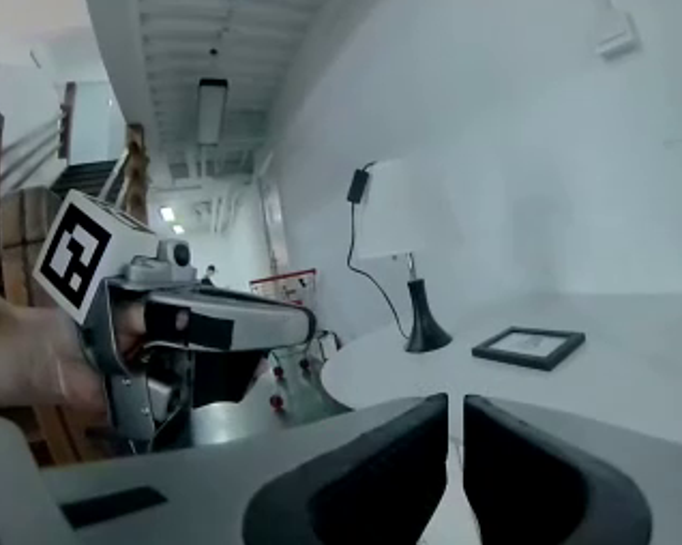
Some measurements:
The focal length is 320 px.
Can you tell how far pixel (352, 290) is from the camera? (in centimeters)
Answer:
191.9
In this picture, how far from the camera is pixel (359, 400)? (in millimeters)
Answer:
477
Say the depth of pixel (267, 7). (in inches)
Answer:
68.8
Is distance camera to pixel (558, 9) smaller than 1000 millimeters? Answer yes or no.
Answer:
yes
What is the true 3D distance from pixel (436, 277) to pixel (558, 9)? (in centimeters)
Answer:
93.2
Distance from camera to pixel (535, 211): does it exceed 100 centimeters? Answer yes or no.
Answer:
no
